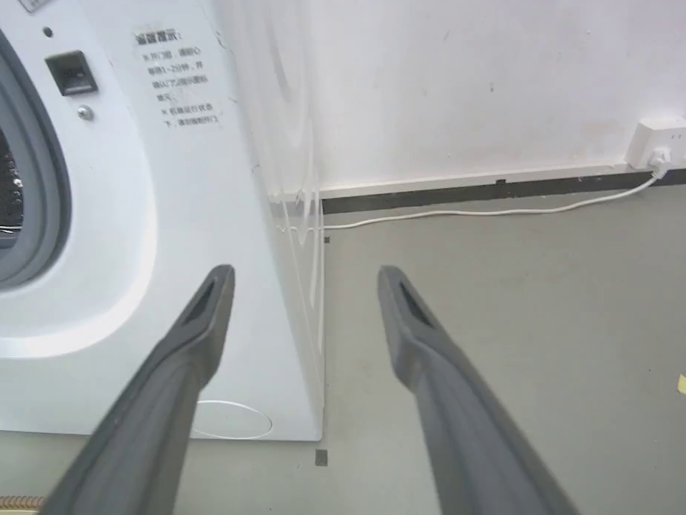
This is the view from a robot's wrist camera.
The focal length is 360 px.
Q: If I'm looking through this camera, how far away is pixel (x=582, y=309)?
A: 24.9 inches.
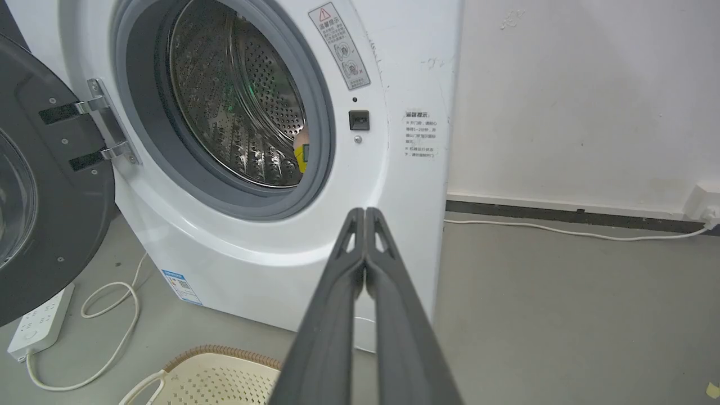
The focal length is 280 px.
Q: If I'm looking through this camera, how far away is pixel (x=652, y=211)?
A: 28.1 inches.
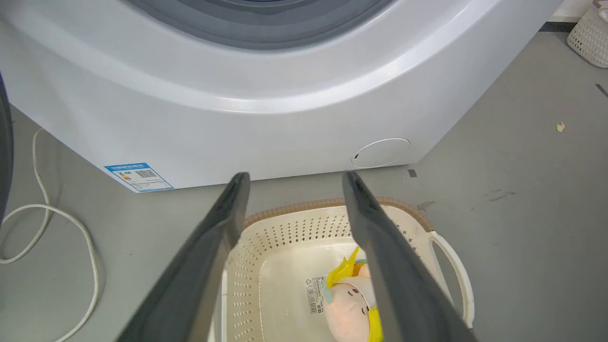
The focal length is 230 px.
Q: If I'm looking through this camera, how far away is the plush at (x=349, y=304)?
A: 11.5 inches.
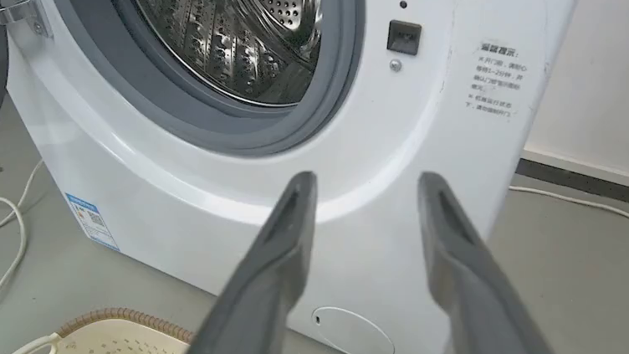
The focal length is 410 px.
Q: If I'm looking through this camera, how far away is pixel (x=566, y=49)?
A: 26.9 inches.
